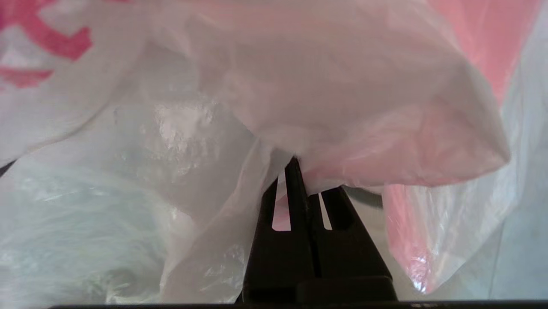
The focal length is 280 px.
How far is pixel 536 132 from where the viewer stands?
357mm

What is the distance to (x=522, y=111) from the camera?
0.346 metres

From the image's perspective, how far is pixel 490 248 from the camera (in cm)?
45.6

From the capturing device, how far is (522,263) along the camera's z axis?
46.6 cm

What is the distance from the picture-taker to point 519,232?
0.435m

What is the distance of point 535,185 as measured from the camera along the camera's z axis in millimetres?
394

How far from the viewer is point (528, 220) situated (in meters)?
0.423

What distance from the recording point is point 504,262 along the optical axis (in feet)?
1.540
